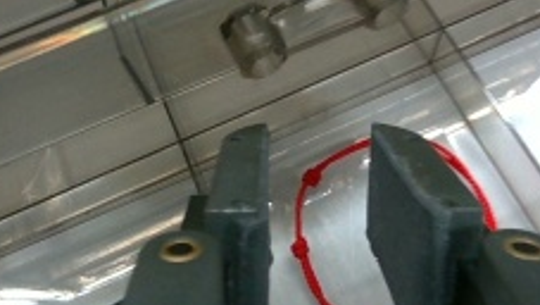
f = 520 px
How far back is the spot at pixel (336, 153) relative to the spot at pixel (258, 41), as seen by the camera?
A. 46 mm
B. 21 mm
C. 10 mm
A
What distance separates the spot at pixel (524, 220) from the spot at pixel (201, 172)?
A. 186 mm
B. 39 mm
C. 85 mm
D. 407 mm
C
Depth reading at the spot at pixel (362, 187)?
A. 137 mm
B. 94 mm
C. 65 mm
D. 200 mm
A
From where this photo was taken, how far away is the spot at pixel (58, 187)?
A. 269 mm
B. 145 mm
B
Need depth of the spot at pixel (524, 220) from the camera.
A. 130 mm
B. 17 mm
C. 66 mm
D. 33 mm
A
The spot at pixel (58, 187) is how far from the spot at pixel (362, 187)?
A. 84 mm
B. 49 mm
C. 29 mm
A
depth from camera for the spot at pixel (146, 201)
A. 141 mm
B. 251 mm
A
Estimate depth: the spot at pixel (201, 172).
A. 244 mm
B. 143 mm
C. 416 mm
B
